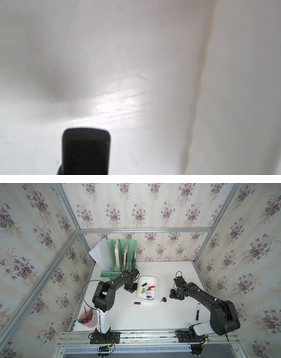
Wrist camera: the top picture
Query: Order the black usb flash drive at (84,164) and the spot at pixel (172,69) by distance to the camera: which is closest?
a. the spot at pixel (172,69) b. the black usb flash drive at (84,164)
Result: b
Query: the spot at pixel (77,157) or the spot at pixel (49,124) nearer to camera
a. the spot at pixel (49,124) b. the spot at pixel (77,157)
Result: b
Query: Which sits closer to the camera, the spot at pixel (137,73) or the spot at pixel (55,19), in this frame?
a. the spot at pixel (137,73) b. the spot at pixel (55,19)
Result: b
